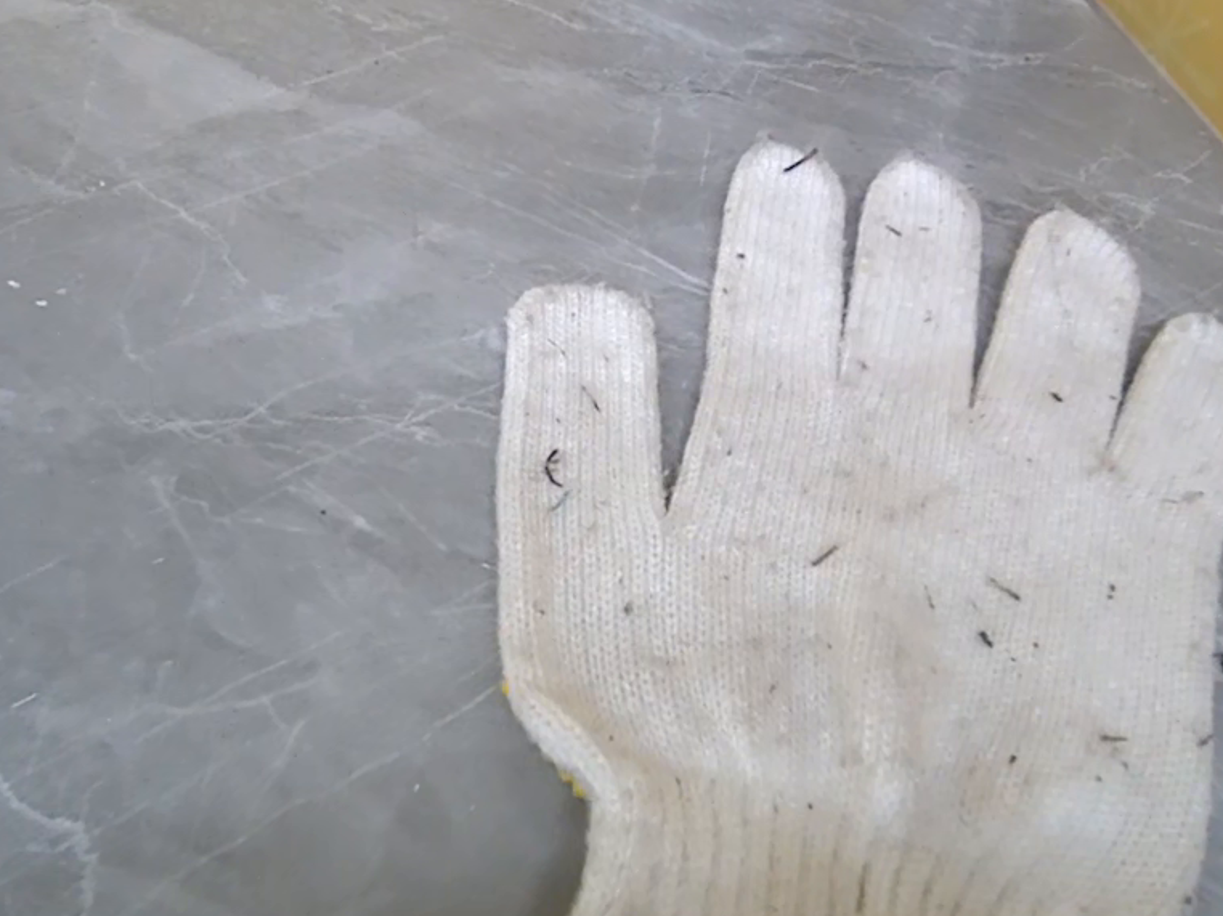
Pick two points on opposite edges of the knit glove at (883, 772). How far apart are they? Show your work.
Real size ≈ 11.2 cm
Endpoints: (527, 728), (1209, 813)
Apparent size = √((1209 - 527)² + (813 - 728)²) = 687 px
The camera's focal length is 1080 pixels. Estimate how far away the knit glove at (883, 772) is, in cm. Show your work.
Depth = focal length × real size / apparent size = 1080 × 11.2 / 687 = 17.6 cm
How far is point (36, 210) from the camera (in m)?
0.251
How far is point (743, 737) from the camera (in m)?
0.175
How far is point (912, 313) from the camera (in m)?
0.248
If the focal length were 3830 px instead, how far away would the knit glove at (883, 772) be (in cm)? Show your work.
Depth = focal length × real size / apparent size = 3830 × 11.2 / 687 = 62.4 cm
